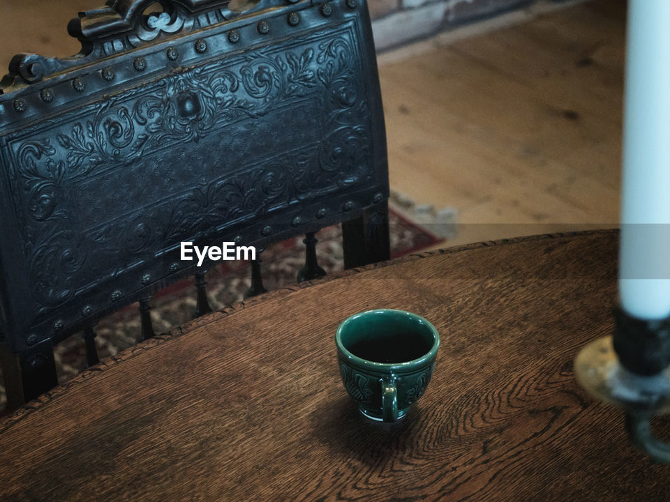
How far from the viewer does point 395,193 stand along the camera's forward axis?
2.55 m

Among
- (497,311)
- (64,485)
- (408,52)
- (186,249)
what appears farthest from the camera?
(408,52)

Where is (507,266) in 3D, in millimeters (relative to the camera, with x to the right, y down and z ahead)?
(182, 17, 974)

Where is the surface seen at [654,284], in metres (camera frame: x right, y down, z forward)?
(0.11, 0.01, 0.33)

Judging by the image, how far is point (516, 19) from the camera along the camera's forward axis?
373 centimetres

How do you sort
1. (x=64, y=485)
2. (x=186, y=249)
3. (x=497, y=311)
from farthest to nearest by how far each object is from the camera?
(x=186, y=249), (x=497, y=311), (x=64, y=485)

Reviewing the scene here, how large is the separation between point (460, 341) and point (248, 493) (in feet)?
0.87

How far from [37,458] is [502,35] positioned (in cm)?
316

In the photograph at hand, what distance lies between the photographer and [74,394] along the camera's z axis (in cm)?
81

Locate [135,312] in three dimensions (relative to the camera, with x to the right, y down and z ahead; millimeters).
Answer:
(-462, 142, 2105)

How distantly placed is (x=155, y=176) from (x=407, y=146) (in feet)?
6.11

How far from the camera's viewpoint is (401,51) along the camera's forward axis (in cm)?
344

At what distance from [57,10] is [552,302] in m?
3.71

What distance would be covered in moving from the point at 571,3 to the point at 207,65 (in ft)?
10.5

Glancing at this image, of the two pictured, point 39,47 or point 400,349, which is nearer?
point 400,349

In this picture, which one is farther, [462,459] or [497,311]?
[497,311]

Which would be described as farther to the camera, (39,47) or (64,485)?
(39,47)

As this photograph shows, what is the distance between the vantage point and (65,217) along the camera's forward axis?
0.95 meters

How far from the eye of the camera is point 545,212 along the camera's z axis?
96.9 inches

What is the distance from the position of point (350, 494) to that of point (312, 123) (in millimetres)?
542

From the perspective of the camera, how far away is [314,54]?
3.57ft

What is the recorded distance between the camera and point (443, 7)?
11.6 feet

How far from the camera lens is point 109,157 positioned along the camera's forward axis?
0.97m
